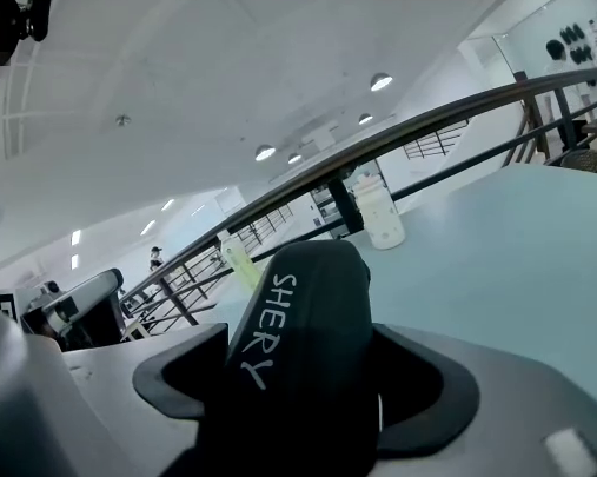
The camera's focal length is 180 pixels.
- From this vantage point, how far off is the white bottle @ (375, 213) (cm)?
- 37.2 cm
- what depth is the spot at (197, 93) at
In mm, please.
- 2337 mm
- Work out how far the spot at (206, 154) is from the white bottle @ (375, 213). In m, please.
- 4.592 m
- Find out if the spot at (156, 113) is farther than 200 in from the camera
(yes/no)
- no
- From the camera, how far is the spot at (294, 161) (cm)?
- 716.4 cm
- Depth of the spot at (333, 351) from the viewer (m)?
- 0.098 m
